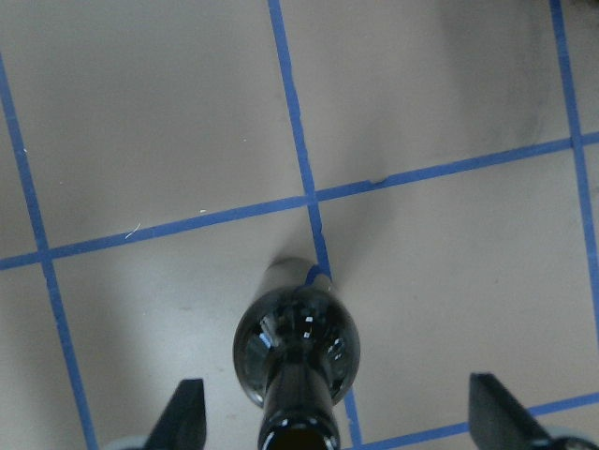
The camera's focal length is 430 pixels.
| closer to camera (pixel column 445, row 411 vs pixel column 278, row 367) | Pixel column 278, row 367. |
| distance camera to pixel column 182, row 56 | 37.3 centimetres. |
| distant one of pixel column 441, row 114, pixel column 477, row 376 | Pixel column 441, row 114. |
| pixel column 273, row 244 z-depth | 39.0 centimetres. |
| pixel column 573, row 341 depth from viewpoint | 40.6 centimetres. |
| pixel column 278, row 367 distance from pixel column 273, row 244 | 19.3 centimetres. |
